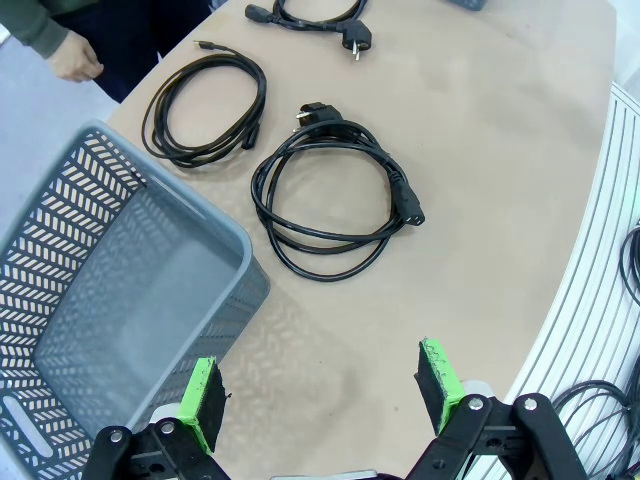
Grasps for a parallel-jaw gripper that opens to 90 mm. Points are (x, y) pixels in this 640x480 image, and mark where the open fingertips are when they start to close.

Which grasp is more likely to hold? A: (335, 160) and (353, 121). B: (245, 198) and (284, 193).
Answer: A

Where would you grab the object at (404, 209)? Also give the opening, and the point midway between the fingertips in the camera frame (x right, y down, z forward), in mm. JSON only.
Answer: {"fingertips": [[280, 139], [306, 169]], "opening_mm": 48, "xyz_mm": [-36, -112, 374]}

